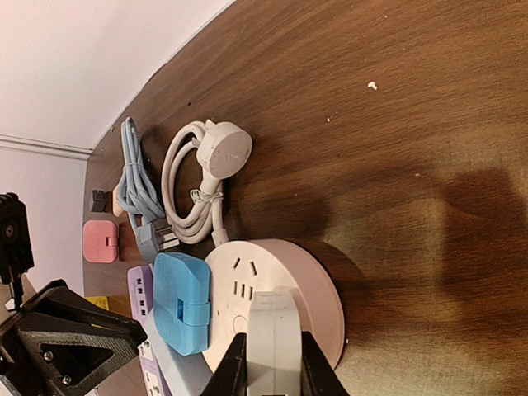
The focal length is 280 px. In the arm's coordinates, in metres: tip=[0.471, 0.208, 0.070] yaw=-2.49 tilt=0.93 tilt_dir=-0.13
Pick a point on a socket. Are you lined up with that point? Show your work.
Socket: at (309, 276)
Spot straight below the gripper: (333, 322)
Gap right in the image ≈ -0.010 m
Gap up in the image ≈ 0.023 m
Image right, in the arm's axes = (cos(yaw), sin(yaw)) = (cos(-2.49), sin(-2.49)) = (-0.795, -0.606)
Image up, in the arm's axes = (-sin(yaw), cos(yaw)) = (0.606, -0.795)
Move = gap right × image right + gap up × image up = -0.010 × (-0.795, -0.606) + 0.023 × (0.606, -0.795) = (0.022, -0.012) m
New position = tip + move = (0.471, 0.208) + (0.022, -0.012) = (0.493, 0.196) m
Distance to move = √(0.022² + (-0.012)²) = 0.025 m
Lined up (within 0.02 m)? 0.025 ≥ 0.02, so no
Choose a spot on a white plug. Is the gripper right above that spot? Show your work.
White plug: at (272, 330)
Spot straight below the gripper: (333, 322)
Gap right in the image ≈ 0.008 m (measured in the arm's xy plane; from this camera angle, the point appears left of the landing spot)
Gap up in the image ≈ 0.010 m (measured in the arm's xy plane; from this camera angle, the point appears below the landing spot)
Image right, in the arm's axes = (cos(yaw), sin(yaw)) = (cos(-2.49), sin(-2.49)) = (-0.795, -0.606)
Image up, in the arm's axes = (-sin(yaw), cos(yaw)) = (0.606, -0.795)
Move = gap right × image right + gap up × image up = 0.008 × (-0.795, -0.606) + 0.010 × (0.606, -0.795) = (0.000, -0.013) m
New position = tip + move = (0.471, 0.208) + (0.000, -0.013) = (0.471, 0.195) m
Distance to move = √(0.000² + (-0.013)²) = 0.013 m
Lined up (within 0.02 m)? 0.013 < 0.02, so yes
